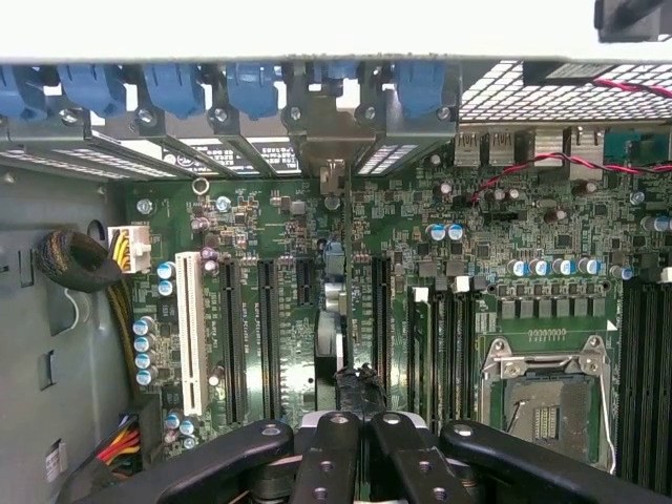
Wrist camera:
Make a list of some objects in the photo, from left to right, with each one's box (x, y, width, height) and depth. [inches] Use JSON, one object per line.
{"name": "blue plastic clip", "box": [58, 64, 68, 54], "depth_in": 3.9}
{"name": "white power connector", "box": [107, 226, 44, 48], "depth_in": 8.1}
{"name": "blue and silver capacitor", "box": [132, 316, 22, 20], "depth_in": 8.6}
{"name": "blue and silver capacitor", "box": [134, 350, 22, 20], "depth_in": 8.6}
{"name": "blue and silver capacitor", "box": [135, 366, 23, 20], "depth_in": 8.6}
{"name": "blue plastic clip", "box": [143, 63, 62, 56], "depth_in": 3.9}
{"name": "blue and silver capacitor", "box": [156, 261, 20, 19], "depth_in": 8.5}
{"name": "blue and silver capacitor", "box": [158, 280, 17, 17], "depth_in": 8.6}
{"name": "white PCI slot", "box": [175, 252, 33, 164], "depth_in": 8.4}
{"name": "black PCIe slot", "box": [219, 259, 28, 164], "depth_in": 8.9}
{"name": "blue plastic clip", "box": [226, 63, 52, 57], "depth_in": 4.0}
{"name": "black PCIe slot", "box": [257, 260, 25, 159], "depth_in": 8.8}
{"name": "black RAM slot", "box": [296, 258, 19, 50], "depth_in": 8.8}
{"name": "black PCIe slot", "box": [372, 257, 21, 137], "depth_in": 8.9}
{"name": "blue plastic clip", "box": [394, 61, 53, 58], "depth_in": 4.0}
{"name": "blue and silver capacitor", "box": [426, 224, 20, 18], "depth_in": 8.9}
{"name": "blue and silver capacitor", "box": [447, 224, 17, 18], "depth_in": 8.8}
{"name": "blue and silver capacitor", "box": [610, 266, 24, 14], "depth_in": 9.0}
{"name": "black RAM slot", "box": [616, 279, 56, 217], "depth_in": 9.4}

